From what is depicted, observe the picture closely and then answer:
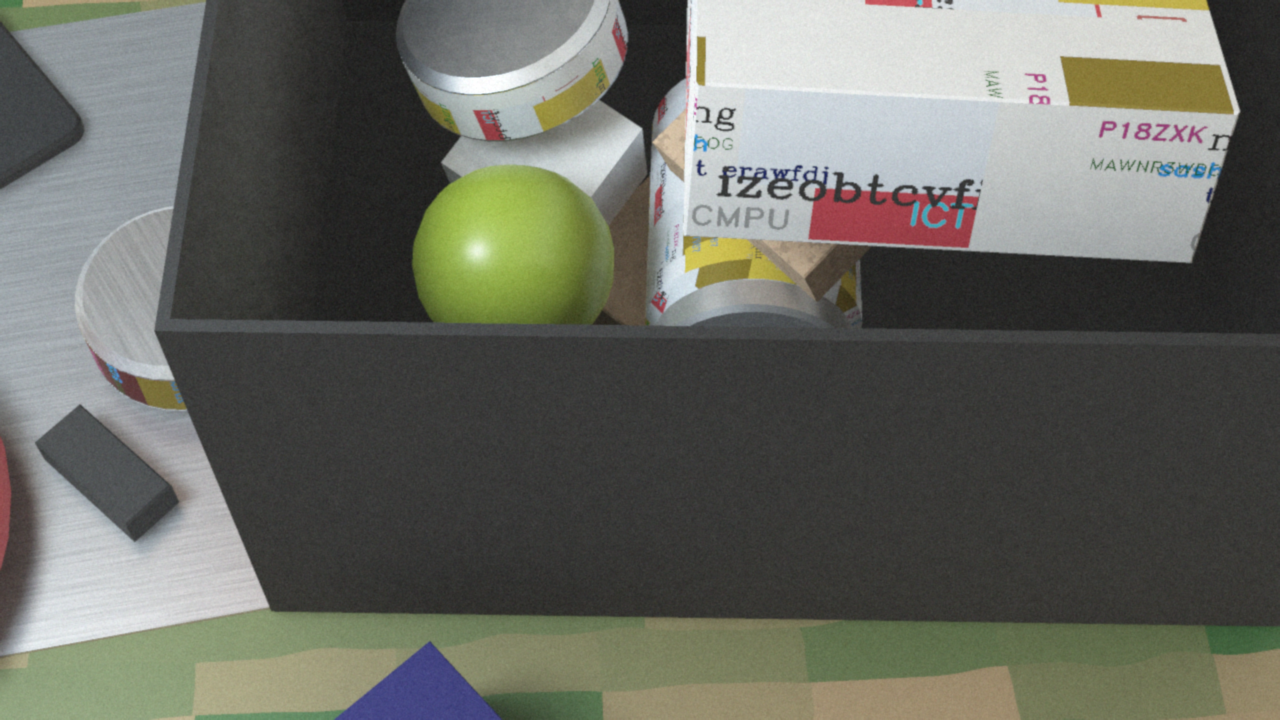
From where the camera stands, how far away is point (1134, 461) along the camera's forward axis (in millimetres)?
671

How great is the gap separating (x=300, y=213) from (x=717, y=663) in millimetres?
250

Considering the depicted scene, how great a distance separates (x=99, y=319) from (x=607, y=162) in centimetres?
22.1

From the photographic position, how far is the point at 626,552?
0.742 m

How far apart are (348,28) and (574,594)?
0.314m

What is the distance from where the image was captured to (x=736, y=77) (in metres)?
0.616

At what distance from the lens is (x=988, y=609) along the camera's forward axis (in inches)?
30.86

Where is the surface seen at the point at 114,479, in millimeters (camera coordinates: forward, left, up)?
(807, 211, -48)

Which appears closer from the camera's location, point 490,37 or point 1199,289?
point 490,37

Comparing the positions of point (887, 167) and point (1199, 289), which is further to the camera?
point (1199, 289)

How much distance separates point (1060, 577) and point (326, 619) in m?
0.287

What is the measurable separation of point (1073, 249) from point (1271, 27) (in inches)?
8.29

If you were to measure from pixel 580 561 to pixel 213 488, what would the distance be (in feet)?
0.562

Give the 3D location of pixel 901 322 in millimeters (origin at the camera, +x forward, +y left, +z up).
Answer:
(860, -112, 16)

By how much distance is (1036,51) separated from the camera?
633 millimetres

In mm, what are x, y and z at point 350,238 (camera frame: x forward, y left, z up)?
(881, 127, 53)

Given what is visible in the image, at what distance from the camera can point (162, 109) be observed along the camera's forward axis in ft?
3.017

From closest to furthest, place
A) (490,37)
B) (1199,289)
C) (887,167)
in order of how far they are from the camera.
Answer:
(887,167) → (490,37) → (1199,289)

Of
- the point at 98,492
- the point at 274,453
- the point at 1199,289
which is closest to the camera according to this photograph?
the point at 274,453

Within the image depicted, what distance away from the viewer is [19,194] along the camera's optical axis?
0.896 meters

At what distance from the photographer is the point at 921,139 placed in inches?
24.61

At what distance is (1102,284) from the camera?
0.869 m

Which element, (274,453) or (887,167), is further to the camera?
(274,453)
